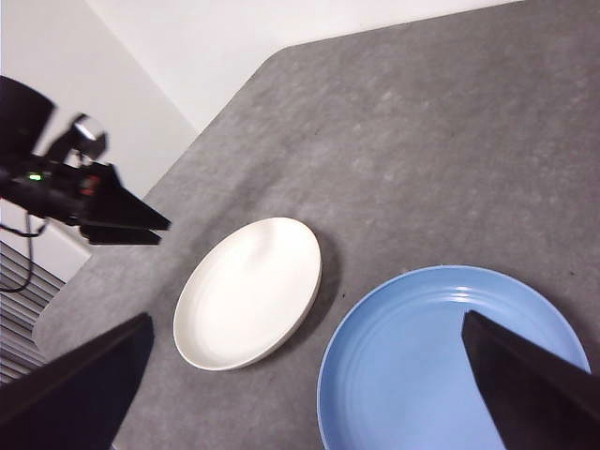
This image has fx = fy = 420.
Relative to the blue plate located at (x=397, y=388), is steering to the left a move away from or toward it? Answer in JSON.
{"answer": "away from"}
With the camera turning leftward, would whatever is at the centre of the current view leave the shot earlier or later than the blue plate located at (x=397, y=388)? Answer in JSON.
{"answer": "later"}
